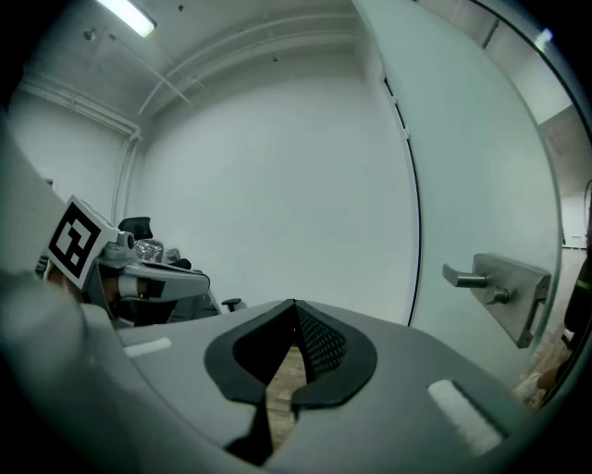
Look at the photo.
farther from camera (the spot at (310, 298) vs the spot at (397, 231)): The spot at (310, 298).
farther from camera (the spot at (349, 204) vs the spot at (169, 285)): The spot at (349, 204).
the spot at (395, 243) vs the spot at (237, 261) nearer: The spot at (395, 243).
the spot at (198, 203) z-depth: 115.2 cm.
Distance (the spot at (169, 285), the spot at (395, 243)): 103.4 cm.
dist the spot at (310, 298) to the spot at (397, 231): 74.9 cm.
